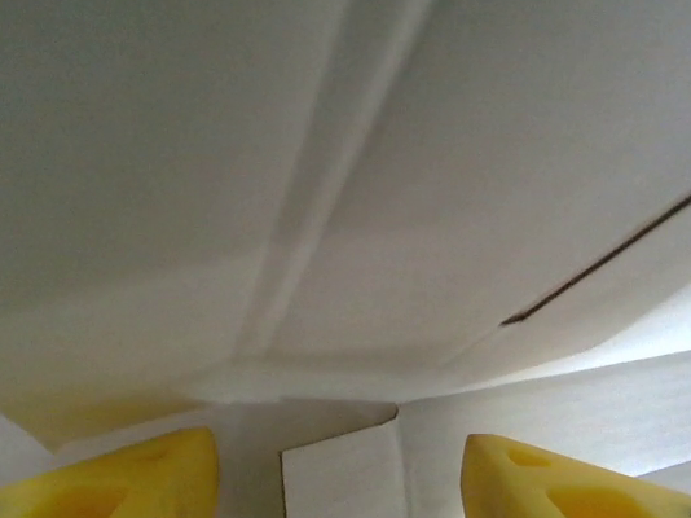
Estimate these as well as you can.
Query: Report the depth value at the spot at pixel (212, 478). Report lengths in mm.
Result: 91 mm
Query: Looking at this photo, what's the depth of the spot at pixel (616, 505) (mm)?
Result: 69 mm
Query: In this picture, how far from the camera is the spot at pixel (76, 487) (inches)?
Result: 2.7 in
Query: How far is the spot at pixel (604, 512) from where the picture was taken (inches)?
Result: 2.8 in
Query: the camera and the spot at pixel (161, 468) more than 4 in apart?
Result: no
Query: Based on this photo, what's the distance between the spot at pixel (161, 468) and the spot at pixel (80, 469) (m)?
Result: 0.012 m
